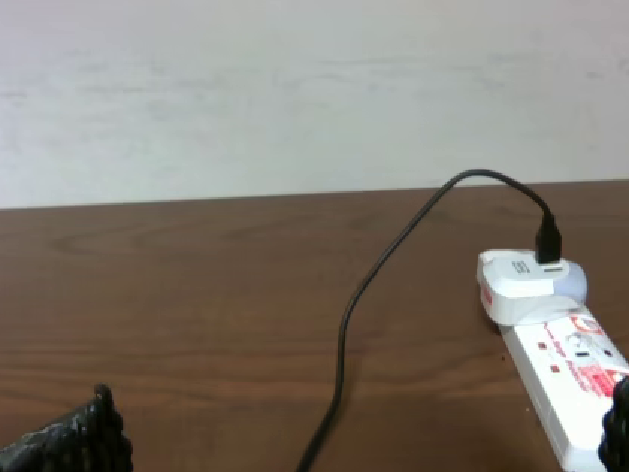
Q: Relative to my gripper, is the white adapter block at (568,360) on the left or the right? Tell me briefly.
A: Right for the white adapter block at (568,360).
